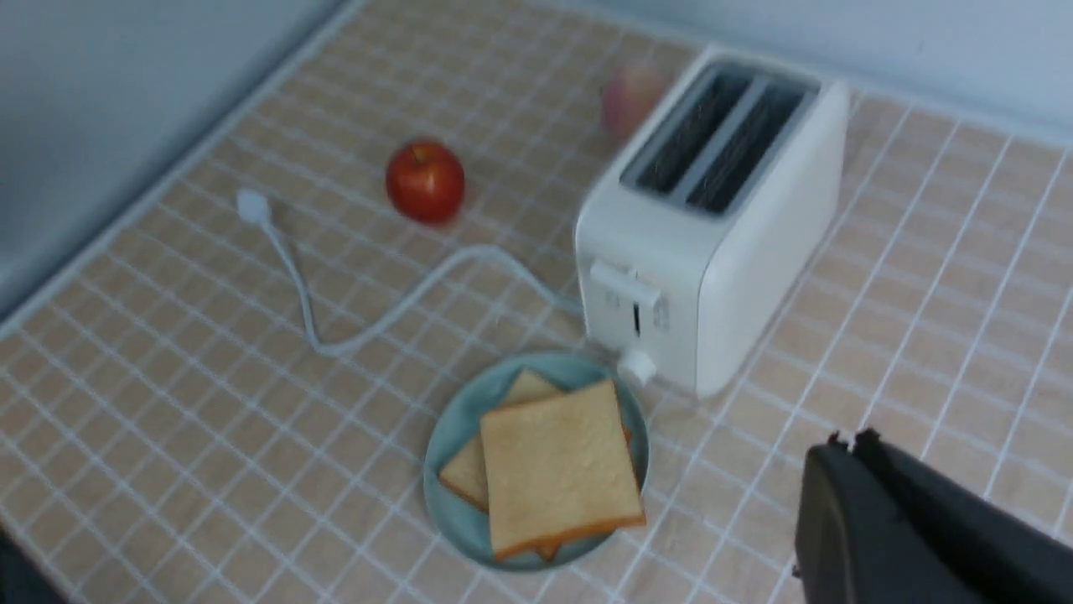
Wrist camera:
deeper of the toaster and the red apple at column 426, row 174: The red apple.
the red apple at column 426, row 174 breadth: 78 mm.
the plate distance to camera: 657 mm.
